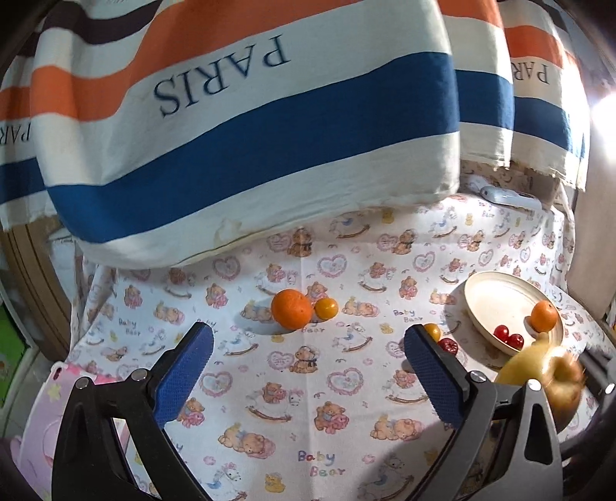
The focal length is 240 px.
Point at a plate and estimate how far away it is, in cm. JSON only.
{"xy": [496, 297], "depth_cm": 28.7}
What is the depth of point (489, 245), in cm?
30.3
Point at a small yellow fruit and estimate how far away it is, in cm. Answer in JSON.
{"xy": [326, 309], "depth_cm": 28.4}
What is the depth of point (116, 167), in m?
0.16
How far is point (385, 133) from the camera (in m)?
0.15
